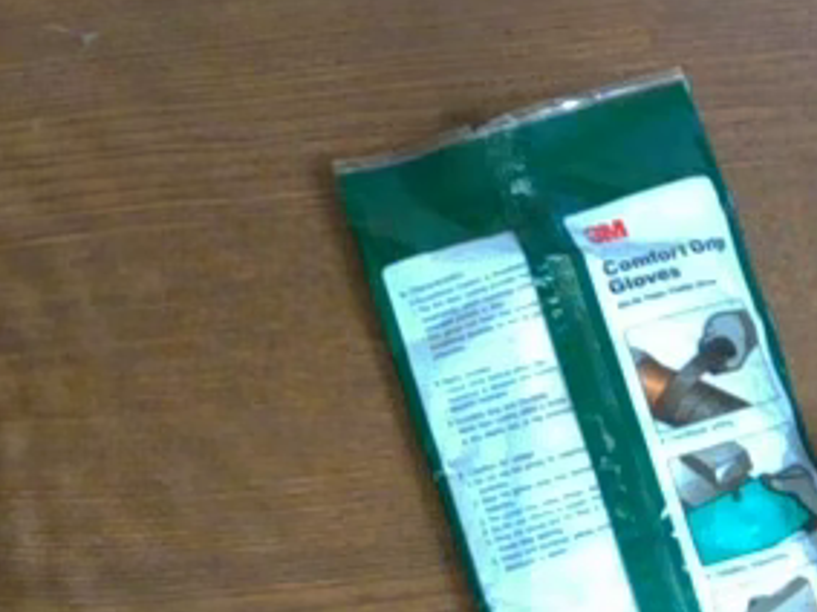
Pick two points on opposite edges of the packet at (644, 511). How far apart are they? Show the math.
Real size ≈ 12.7 cm
Endpoints: (467, 568), (811, 459)
Apparent size = √((811 − 467)² + (568 − 459)²) = 361 px
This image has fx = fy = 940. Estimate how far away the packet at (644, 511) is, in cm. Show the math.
Distance from the camera = focal length × real size ÷ apparent size = 940 × 12.7 ÷ 361 = 33.1 cm
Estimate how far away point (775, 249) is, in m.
0.35
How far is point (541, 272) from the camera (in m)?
0.34
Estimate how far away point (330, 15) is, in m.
0.38
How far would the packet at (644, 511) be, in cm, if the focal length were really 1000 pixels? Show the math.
Distance from the camera = focal length × real size ÷ apparent size = 1000 × 12.7 ÷ 361 = 35.2 cm
